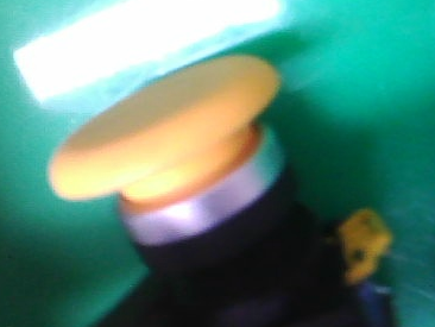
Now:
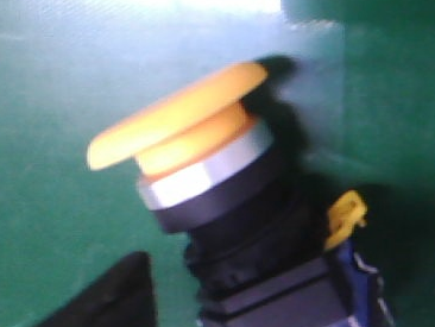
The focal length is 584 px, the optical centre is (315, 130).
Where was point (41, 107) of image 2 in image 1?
out of view
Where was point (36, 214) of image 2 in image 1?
out of view
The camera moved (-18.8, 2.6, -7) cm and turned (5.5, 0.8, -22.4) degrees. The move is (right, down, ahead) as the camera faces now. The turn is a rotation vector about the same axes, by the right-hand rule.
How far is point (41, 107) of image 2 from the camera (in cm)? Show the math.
Same point in image 1: out of view, so can't triangulate
Depth ~ 14.0 cm
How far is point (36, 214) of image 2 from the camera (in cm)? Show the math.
Same point in image 1: out of view, so can't triangulate
Depth ~ 14.6 cm
